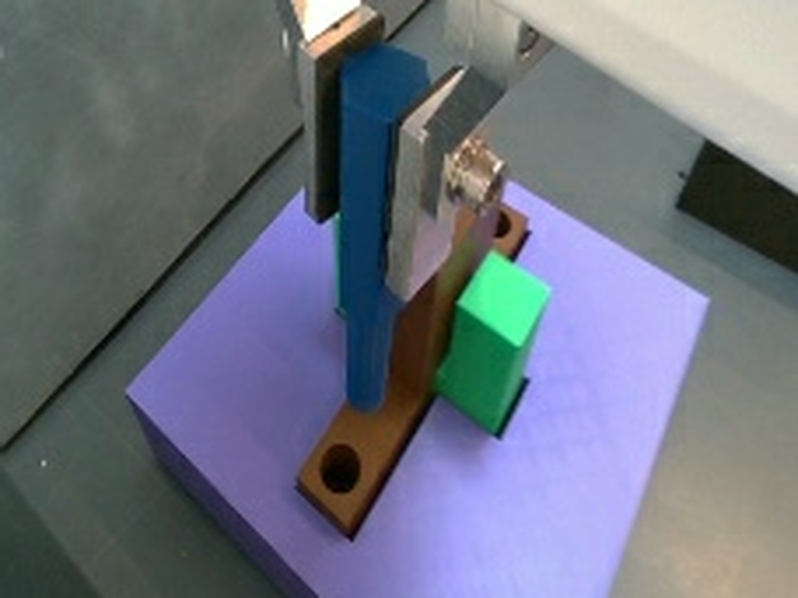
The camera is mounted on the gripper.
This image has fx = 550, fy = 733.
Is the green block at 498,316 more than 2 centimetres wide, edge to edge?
Yes.
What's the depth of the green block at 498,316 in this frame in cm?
23.4 centimetres.
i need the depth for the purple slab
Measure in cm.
23.5 centimetres.
